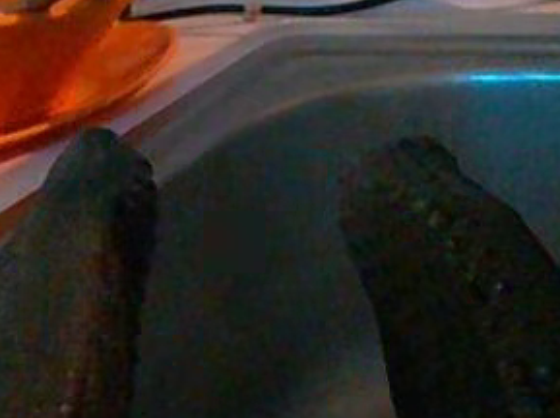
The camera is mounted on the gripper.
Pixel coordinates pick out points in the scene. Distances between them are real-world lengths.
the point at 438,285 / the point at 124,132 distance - 27.0 cm
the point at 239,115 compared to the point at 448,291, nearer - The point at 448,291
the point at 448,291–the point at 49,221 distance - 4.0 cm
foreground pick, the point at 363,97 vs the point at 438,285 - The point at 438,285
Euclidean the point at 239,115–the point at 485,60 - 11.7 cm
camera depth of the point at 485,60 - 36.3 cm
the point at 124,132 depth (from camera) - 33.4 cm
